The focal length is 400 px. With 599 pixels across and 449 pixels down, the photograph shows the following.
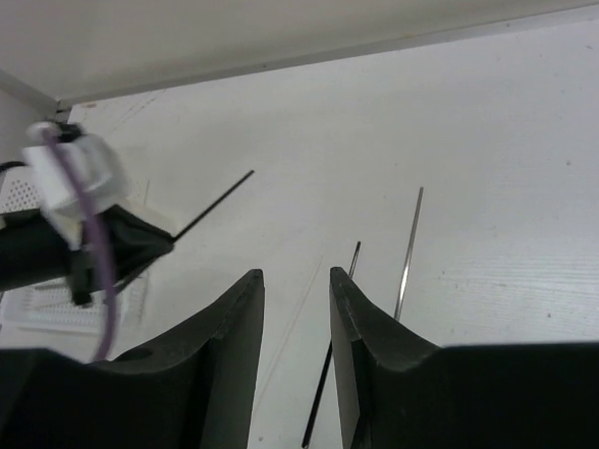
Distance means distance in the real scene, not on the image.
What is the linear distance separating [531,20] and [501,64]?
0.065 metres

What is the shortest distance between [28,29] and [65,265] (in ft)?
1.771

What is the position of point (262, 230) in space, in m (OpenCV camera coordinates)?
(-0.048, 0.008, 0.523)

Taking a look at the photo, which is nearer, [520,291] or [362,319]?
[362,319]

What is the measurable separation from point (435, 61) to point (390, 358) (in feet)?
1.647

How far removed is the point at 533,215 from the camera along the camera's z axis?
0.393 m

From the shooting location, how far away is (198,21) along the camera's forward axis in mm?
568

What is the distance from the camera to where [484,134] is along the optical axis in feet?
1.436

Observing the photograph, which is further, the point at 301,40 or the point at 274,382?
the point at 301,40

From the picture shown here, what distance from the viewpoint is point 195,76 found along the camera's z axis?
0.676m

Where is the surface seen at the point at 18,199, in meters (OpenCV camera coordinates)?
(-0.448, -0.041, 0.648)

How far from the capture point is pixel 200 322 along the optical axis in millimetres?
94

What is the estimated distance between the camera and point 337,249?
18.54 inches

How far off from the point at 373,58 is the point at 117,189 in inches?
15.58

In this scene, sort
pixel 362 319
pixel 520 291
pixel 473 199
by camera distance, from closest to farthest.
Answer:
pixel 362 319, pixel 520 291, pixel 473 199

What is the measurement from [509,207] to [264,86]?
14.97 inches

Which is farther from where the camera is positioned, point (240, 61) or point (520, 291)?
point (240, 61)

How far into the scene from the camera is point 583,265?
1.189 ft

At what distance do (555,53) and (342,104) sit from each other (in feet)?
0.812

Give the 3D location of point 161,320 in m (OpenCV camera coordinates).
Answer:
(-0.187, 0.130, 0.550)

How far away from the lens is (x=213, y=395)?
0.074 m

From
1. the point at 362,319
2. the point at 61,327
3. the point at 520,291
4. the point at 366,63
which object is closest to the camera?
the point at 362,319

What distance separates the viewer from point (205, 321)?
0.312 feet
